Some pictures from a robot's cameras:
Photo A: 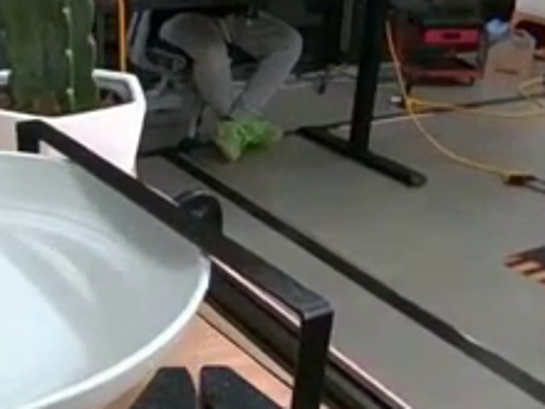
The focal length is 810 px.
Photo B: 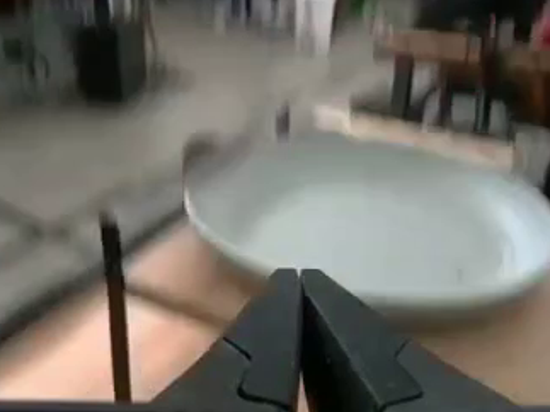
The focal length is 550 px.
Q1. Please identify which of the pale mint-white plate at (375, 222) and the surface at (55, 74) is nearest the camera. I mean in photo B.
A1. pale mint-white plate at (375, 222)

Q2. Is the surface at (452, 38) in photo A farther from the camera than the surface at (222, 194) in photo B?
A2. yes

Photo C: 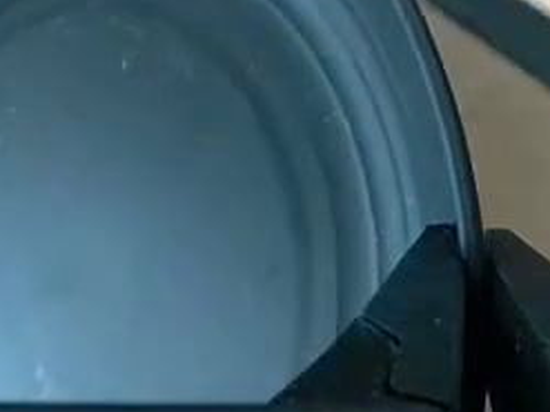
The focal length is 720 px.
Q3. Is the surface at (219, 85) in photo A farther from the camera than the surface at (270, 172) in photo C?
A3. yes

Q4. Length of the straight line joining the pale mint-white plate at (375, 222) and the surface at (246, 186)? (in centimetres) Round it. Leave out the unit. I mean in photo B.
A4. 8

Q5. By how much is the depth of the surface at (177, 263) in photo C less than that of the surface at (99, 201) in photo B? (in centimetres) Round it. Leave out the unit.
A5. 241

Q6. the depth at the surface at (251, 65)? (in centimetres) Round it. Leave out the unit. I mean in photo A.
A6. 350

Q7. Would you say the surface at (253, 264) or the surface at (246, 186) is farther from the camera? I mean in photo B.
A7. surface at (246, 186)

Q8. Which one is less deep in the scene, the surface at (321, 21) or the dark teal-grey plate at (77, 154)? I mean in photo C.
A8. surface at (321, 21)

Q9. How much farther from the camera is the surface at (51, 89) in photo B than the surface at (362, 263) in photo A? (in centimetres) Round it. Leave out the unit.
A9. 157

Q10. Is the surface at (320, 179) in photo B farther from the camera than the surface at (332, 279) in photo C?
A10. yes

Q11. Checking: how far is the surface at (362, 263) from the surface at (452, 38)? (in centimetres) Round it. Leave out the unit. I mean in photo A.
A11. 247

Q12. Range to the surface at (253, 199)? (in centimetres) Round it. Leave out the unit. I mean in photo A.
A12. 298

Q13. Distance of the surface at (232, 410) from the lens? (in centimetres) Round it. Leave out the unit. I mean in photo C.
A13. 4

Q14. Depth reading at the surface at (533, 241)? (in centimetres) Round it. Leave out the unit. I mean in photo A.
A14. 281

